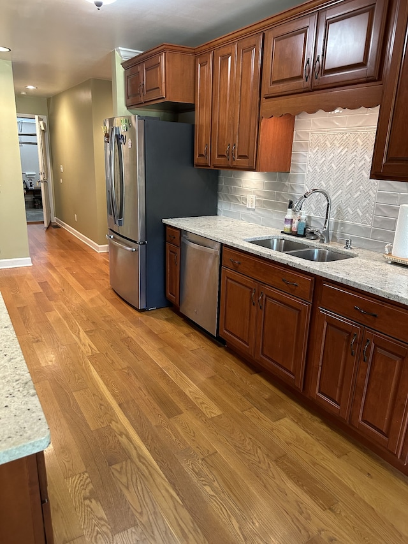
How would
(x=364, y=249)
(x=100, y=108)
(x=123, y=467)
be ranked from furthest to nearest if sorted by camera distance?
(x=100, y=108) > (x=364, y=249) > (x=123, y=467)

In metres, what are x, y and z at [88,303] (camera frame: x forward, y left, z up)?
(3.96, 1.19, -0.32)

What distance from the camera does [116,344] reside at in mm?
3119

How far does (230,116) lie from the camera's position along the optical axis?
2990 millimetres

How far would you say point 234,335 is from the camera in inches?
112

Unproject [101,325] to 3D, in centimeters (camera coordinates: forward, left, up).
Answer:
(346, 92, -48)

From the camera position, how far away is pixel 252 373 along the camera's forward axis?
108 inches

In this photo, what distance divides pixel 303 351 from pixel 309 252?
71 cm

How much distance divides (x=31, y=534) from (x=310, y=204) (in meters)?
2.58

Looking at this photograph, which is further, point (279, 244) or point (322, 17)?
point (279, 244)

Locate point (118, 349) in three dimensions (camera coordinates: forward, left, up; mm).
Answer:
(3039, 670, -612)

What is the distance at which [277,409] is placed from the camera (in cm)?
236

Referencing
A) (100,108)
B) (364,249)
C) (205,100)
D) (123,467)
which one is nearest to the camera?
(123,467)

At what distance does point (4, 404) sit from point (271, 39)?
2.63 meters

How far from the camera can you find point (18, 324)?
342 cm

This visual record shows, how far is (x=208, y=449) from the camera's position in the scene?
6.61 feet

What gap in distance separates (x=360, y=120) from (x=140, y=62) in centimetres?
220

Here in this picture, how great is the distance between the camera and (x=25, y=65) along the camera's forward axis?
4.77 metres

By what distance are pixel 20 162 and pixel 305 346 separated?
438cm

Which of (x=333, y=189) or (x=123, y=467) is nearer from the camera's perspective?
(x=123, y=467)

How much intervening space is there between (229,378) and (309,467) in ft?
2.85

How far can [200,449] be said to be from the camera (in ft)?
6.62

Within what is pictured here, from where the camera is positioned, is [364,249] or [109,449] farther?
[364,249]
